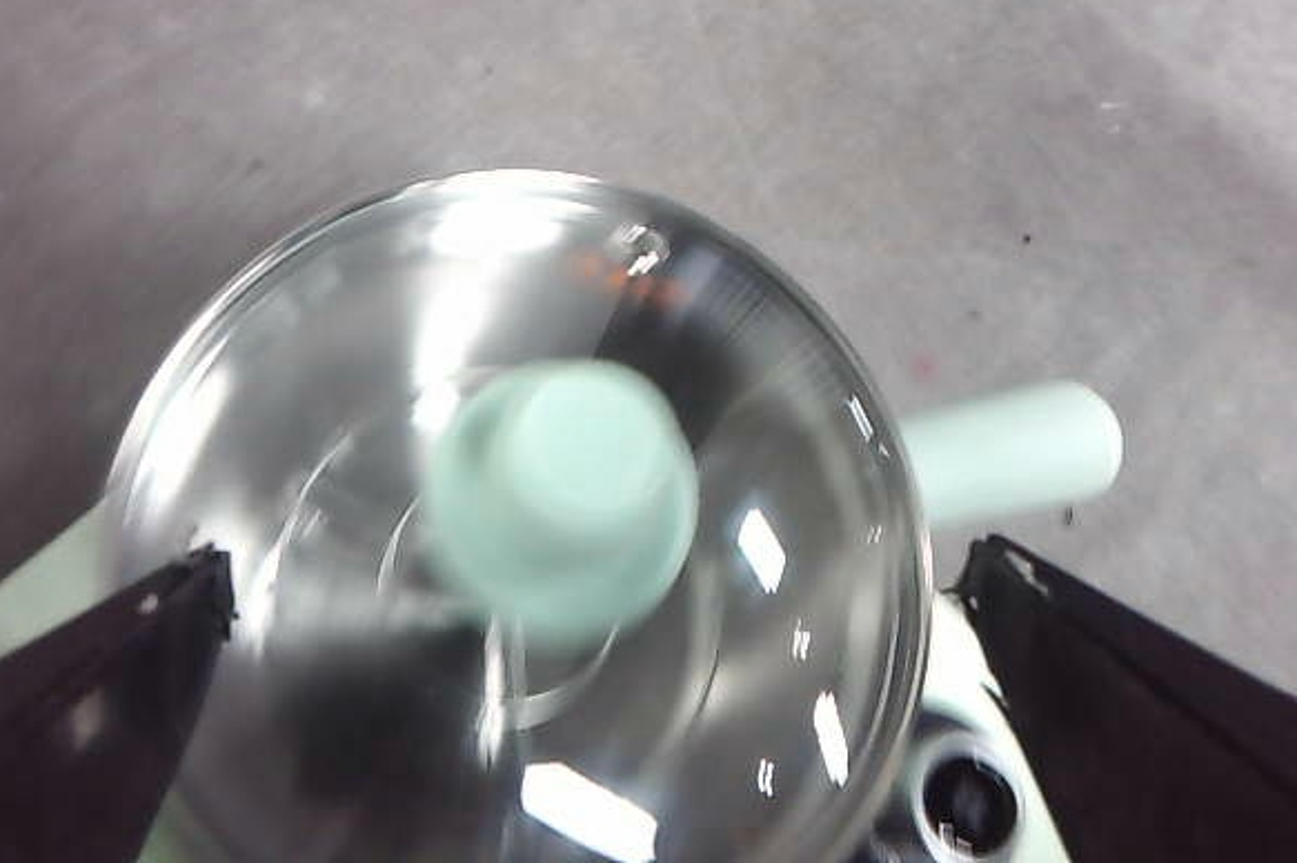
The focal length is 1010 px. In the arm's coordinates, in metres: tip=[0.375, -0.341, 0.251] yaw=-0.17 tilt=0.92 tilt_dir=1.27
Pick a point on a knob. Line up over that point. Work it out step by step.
Knob: at (561, 497)
Going straight down, the gripper lands at: (525, 728)
Error right in the image ≈ -0.003 m
Error up in the image ≈ 0.021 m
Image right, in the arm's axes = (cos(yaw), sin(yaw)) = (cos(-0.17), sin(-0.17)) = (0.986, -0.169)
Image up, in the arm's axes = (-sin(yaw), cos(yaw)) = (0.169, 0.986)
Move = error right * image right + error up * image up = -0.003 * (0.986, -0.169) + 0.021 * (0.169, 0.986) = (0.001, 0.021) m
New position = tip + move = (0.375, -0.341) + (0.001, 0.021) = (0.376, -0.320) m
Length of the move = sqrt(0.001^2 + 0.021^2) = 0.021 m
Lined up to begin with (within 0.02 m)? 0.021 >= 0.02, so no
